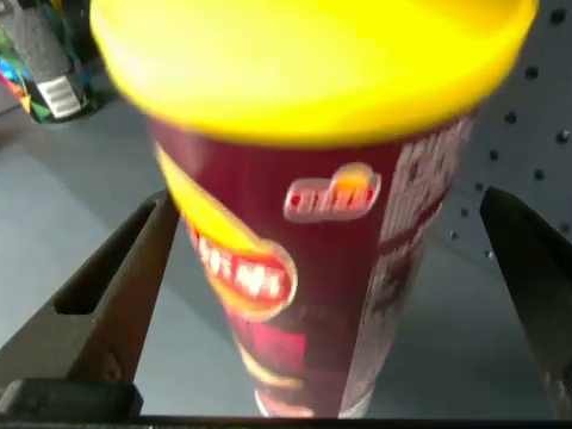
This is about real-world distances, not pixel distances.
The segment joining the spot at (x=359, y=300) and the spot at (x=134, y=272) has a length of 2 inches.
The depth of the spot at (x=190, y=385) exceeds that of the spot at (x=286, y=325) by 5 inches.
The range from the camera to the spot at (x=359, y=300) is 4 inches.
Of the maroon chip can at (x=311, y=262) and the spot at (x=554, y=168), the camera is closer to the maroon chip can at (x=311, y=262).
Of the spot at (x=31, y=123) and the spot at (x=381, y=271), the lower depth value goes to the spot at (x=381, y=271).
